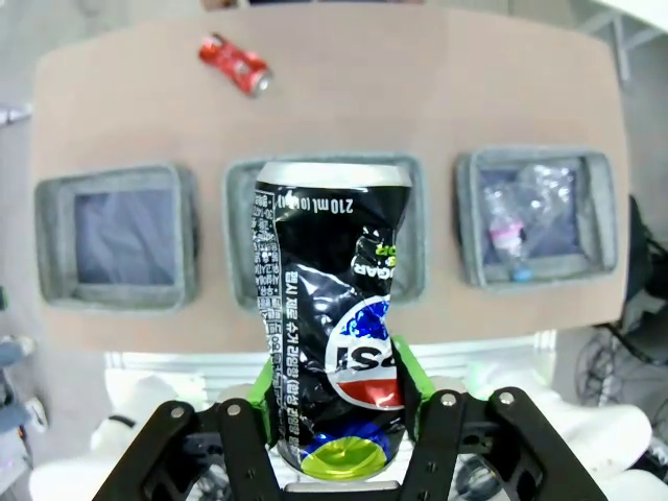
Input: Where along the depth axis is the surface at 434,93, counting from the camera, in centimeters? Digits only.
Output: 58.1
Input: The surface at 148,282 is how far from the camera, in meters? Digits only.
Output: 0.600
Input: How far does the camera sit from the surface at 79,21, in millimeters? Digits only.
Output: 1328
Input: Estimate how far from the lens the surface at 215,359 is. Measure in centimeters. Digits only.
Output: 77.3
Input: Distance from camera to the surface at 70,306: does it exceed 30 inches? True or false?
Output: False.
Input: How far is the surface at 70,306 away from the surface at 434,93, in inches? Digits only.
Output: 28.0
